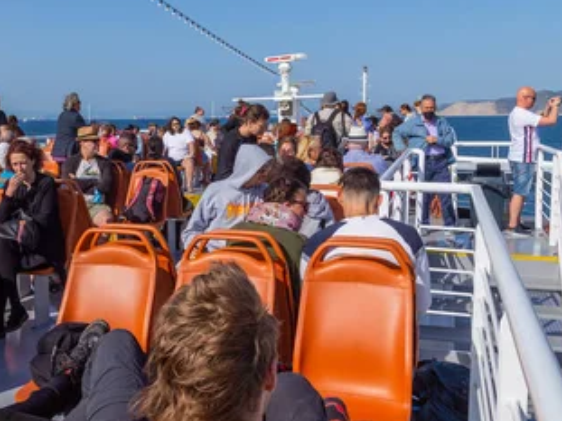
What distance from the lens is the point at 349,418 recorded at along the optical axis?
265 cm

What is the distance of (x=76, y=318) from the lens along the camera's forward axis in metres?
3.15

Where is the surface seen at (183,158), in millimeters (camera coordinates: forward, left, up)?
(11264, 1551, 831)

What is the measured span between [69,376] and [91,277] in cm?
64

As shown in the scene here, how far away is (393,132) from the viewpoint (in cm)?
930

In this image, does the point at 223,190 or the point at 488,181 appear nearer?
the point at 223,190

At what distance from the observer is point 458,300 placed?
6616 millimetres

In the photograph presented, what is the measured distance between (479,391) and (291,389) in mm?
1142

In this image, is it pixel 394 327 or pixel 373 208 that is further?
pixel 373 208

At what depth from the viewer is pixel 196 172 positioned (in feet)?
37.9

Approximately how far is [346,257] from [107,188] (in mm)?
4100

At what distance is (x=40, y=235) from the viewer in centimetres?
452

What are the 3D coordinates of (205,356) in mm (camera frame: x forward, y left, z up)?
(1382, 147, -282)

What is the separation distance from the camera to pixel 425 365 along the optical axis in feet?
12.0

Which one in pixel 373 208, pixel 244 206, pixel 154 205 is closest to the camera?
pixel 373 208

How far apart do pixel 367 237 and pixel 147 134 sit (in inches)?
437

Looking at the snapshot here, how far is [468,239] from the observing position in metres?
8.57

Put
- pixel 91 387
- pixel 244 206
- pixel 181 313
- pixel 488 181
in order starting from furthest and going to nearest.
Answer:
pixel 488 181
pixel 244 206
pixel 91 387
pixel 181 313

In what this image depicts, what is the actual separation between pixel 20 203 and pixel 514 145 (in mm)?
5436

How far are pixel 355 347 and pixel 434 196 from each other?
698 cm

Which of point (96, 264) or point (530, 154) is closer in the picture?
point (96, 264)

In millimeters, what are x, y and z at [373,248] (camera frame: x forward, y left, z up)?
(2888, -352, -147)

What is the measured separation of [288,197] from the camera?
373 centimetres
